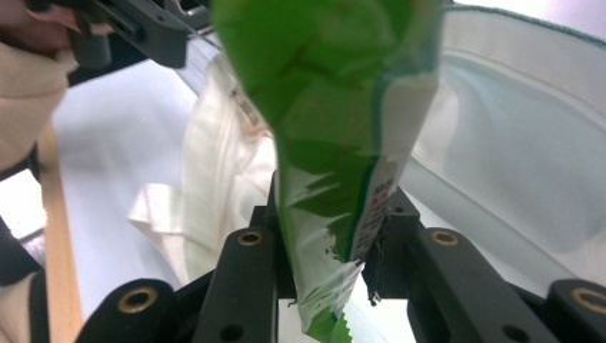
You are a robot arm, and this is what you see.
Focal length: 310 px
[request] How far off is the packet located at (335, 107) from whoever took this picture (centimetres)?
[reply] ~5.1 cm.
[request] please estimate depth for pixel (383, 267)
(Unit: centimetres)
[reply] ~8.0 cm.
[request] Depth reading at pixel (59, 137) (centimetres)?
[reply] ~35.0 cm.
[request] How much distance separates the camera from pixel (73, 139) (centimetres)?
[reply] ~34.6 cm.
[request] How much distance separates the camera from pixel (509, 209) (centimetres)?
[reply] ~18.8 cm.
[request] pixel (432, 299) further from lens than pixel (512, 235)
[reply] No.
